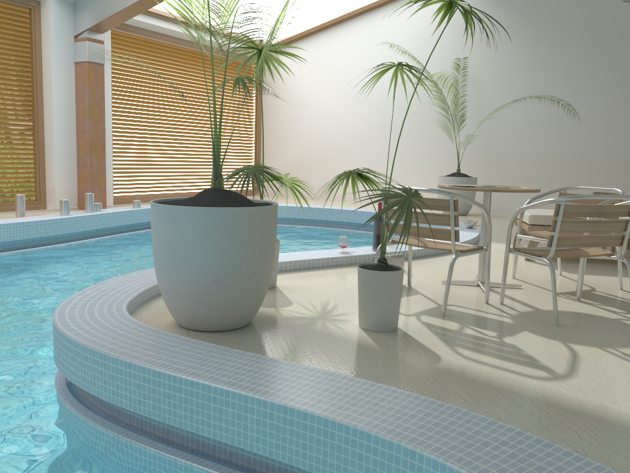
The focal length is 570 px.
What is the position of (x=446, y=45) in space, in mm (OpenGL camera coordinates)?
(2416, 3522, -10585)

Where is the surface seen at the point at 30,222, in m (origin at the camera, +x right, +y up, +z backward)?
(-3.27, 0.16, -6.56)

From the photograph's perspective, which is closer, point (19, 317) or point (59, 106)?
point (19, 317)

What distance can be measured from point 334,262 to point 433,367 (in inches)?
90.8

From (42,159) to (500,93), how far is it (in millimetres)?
7644

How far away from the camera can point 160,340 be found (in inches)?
98.7

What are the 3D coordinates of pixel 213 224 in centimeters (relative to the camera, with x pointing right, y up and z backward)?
(-48, 5, -270)

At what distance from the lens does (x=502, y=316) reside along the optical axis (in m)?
3.38

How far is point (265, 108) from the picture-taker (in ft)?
42.1

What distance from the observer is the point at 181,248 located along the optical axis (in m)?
2.73

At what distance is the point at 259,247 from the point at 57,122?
22.2 ft

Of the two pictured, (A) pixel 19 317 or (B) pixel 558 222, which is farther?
(A) pixel 19 317

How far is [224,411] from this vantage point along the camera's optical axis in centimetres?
203

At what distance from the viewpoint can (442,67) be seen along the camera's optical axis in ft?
35.0

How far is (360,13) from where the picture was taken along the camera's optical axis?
11.3 meters

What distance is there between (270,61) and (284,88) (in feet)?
28.1

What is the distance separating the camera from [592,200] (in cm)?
433

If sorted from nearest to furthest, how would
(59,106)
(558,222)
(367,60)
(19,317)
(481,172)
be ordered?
(558,222) → (19,317) → (59,106) → (481,172) → (367,60)

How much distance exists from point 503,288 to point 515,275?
3.06 feet

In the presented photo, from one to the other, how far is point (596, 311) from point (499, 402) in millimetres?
1772

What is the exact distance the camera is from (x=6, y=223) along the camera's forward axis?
6308 mm

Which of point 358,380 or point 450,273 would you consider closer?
point 358,380

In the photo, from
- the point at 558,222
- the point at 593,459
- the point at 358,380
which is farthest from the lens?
the point at 558,222
